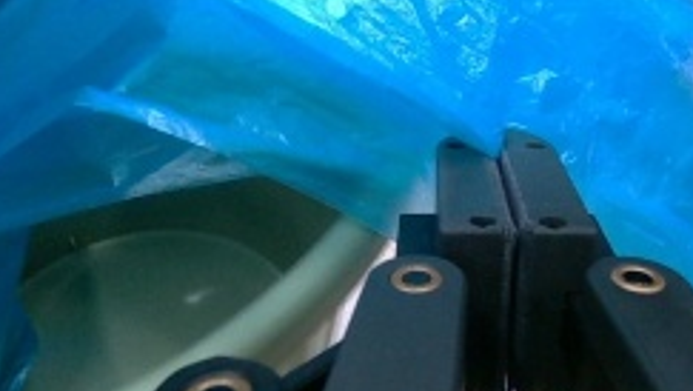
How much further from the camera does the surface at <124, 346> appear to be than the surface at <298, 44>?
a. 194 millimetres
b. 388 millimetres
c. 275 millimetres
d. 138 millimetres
a. 194 millimetres
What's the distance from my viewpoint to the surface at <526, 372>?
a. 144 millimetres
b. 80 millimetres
b. 80 millimetres
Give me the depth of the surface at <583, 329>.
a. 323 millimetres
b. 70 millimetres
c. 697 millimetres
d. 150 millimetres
b. 70 millimetres
